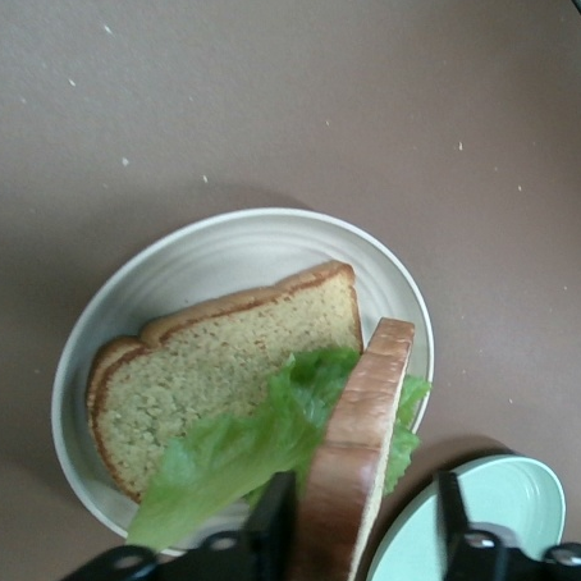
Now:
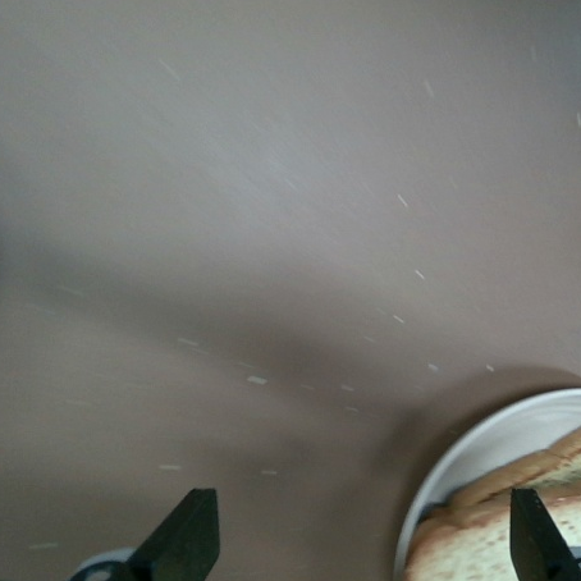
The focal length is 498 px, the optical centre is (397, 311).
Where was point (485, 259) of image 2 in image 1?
[205, 36]
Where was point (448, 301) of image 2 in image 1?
[151, 78]
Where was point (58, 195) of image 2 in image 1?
out of view
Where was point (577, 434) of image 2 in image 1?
[306, 271]
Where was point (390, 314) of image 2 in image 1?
[61, 73]
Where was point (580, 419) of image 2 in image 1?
[311, 257]
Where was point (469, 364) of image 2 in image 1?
[178, 168]
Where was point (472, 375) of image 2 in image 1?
[182, 184]
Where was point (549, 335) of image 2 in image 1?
[283, 155]
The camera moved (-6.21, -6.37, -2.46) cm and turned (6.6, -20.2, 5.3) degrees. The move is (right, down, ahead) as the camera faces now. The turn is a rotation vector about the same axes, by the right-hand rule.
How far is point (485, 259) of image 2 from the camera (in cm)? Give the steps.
Match in image 1: (205, 36)
Lens distortion: small
Without the rotation = (205, 36) rotated by (-6.6, 20.2, -5.3) degrees = (375, 132)
Shift in y = 132 - 259 = -127 px
Pixels from centre = 132 - 311 = -179 px
Depth = (focal length * move down - pixels from centre * move ahead) / shift = (498 * (-6.37) - (-179) * (-2.46)) / (-127) = (-3172.26 - 440.34) / (-127) = -3612.6 / (-127) = 28.4 cm
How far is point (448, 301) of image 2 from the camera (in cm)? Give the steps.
Match in image 1: (151, 78)
Lens distortion: small
Without the rotation = (151, 78) rotated by (-6.6, 20.2, -5.3) degrees = (335, 177)
Shift in y = 177 - 301 = -124 px
Pixels from centre = 177 - 311 = -134 px
Depth = (focal length * move down - pixels from centre * move ahead) / shift = (498 * (-6.37) - (-134) * (-2.46)) / (-124) = (-3172.26 - 329.64) / (-124) = -3501.9 / (-124) = 28.2 cm
